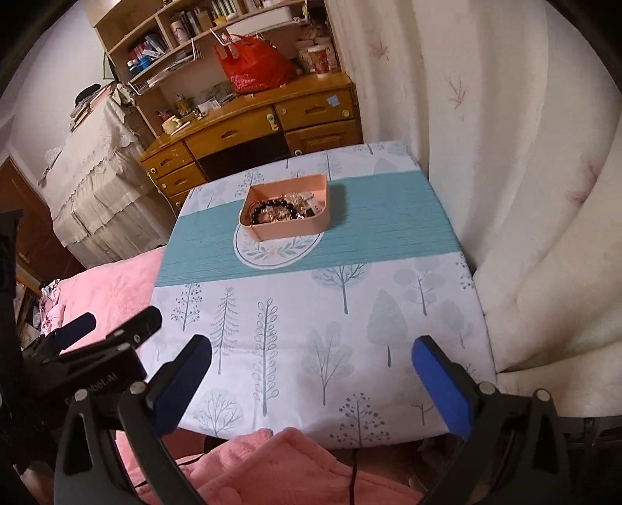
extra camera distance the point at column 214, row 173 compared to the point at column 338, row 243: 79.4cm
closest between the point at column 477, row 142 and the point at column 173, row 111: the point at column 477, row 142
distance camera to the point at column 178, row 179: 113.8cm
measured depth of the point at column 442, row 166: 35.2cm
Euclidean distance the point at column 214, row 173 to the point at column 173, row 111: 62.7cm
